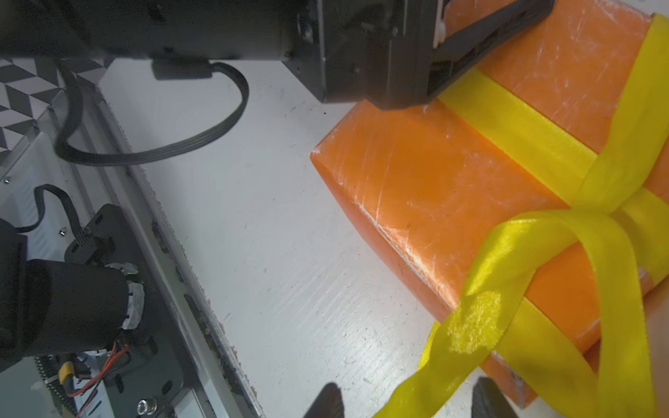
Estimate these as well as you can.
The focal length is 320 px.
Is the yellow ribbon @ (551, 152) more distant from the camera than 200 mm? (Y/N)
N

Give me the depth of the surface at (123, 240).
around 309 mm

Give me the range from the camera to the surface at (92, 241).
around 315 mm

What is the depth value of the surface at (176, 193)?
around 317 mm

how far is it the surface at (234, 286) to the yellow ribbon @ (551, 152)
around 231 mm

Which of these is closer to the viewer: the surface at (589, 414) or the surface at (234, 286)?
the surface at (589, 414)

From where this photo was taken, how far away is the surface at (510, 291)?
around 99 mm

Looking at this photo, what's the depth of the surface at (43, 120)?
around 443 mm

